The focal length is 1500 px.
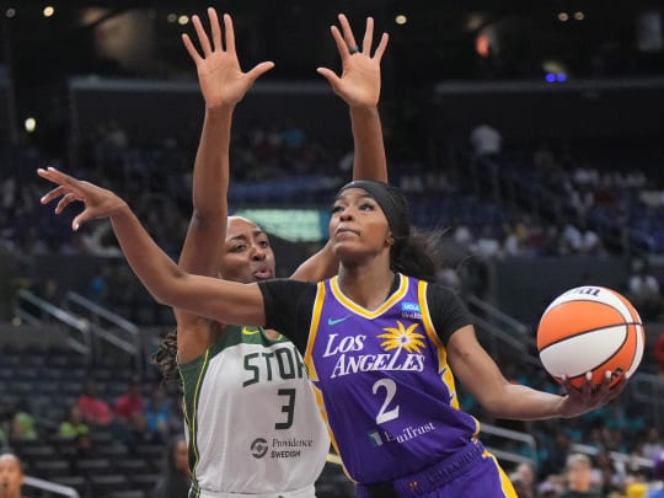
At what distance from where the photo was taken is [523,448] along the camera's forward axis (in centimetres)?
1779

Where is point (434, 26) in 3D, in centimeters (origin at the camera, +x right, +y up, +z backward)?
(251, 544, -3677)

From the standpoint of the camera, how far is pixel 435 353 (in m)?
5.09

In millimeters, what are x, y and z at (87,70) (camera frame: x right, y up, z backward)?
(-5570, 4069, -34218)

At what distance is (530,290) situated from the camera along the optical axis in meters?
26.0

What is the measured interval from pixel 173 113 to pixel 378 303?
93.5 feet

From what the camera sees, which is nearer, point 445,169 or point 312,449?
point 312,449

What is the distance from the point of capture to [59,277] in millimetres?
23801

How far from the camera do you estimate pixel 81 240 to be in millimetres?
24555

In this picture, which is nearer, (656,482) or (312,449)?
(312,449)

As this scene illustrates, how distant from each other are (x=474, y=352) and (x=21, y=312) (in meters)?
18.7

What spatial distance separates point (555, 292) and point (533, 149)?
8.53 metres

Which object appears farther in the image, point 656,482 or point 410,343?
point 656,482

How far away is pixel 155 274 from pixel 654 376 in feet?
58.3

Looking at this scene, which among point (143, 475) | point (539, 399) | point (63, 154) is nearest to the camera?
point (539, 399)

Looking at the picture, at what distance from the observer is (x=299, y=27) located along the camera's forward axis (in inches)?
1392

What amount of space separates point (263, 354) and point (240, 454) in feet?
1.32

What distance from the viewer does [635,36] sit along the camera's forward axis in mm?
37768

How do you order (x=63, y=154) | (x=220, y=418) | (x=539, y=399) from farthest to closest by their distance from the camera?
(x=63, y=154) → (x=220, y=418) → (x=539, y=399)

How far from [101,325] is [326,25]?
13.6 metres

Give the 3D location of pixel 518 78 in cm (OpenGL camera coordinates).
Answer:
(444, 407, -3590)

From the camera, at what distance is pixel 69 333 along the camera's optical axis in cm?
2232

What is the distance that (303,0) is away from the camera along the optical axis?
33.9 meters
